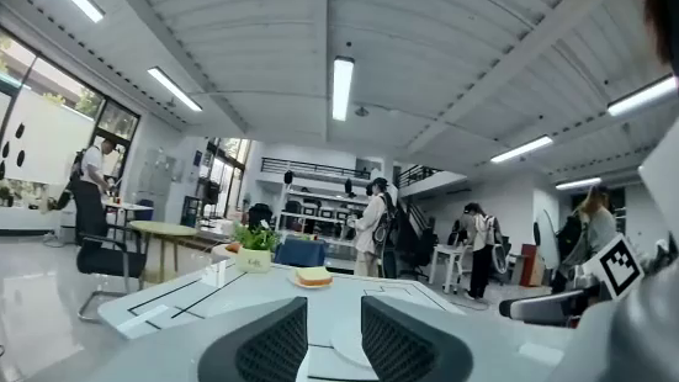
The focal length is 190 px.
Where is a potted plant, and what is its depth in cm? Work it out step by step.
Position in the image: (258, 242)
Edges: (240, 246), (275, 246)
Apparent size = 275 - 240 = 35 px
Real size ≈ 12.4 cm
Distance from the camera = focal length × real size / apparent size = 190 × 12.4 / 35 = 67.3 cm
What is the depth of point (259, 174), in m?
4.609
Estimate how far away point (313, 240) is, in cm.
270.1
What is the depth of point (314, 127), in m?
3.767
